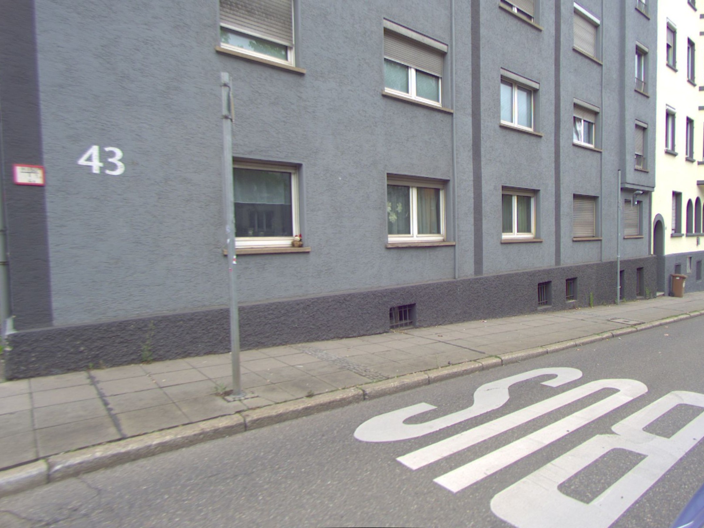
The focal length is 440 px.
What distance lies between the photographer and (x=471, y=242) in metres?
9.38

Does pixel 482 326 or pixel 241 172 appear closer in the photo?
pixel 241 172

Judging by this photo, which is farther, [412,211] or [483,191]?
[483,191]

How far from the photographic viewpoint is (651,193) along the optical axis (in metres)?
15.8

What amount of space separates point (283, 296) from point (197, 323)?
1.31 m

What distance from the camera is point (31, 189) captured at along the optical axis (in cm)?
480

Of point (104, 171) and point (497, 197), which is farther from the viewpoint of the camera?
point (497, 197)

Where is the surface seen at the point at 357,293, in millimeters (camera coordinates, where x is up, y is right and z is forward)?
(-479, 90, 7395)

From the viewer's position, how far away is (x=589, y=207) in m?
13.1

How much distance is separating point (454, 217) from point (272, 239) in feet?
13.5

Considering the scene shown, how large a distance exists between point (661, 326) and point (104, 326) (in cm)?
1116

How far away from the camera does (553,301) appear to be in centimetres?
1159

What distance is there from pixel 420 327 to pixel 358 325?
1.41m

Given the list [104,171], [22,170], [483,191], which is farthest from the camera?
[483,191]

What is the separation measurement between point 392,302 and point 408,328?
0.63 meters

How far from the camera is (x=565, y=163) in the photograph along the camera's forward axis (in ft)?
39.1

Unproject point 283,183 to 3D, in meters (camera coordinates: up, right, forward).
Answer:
(1.24, -1.09, 7.00)

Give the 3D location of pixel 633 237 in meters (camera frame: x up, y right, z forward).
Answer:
(0.91, 9.95, 14.98)

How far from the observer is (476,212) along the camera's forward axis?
945 centimetres

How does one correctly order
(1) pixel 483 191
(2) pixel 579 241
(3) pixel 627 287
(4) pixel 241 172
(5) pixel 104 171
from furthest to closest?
1. (3) pixel 627 287
2. (2) pixel 579 241
3. (1) pixel 483 191
4. (4) pixel 241 172
5. (5) pixel 104 171

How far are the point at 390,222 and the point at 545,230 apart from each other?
17.3 feet

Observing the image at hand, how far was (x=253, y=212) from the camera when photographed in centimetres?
945

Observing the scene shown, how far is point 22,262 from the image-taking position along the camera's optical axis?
4758 millimetres
